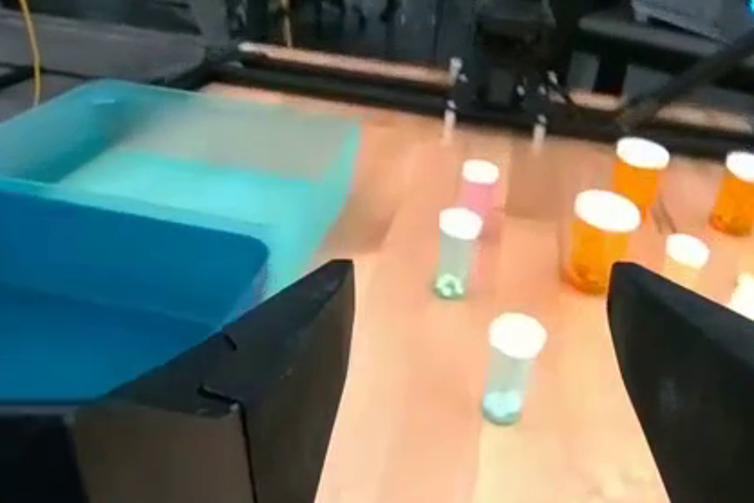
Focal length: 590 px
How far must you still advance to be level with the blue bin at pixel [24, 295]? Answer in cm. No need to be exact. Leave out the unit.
23
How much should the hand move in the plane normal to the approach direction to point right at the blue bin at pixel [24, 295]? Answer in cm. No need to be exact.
left 28, down 14
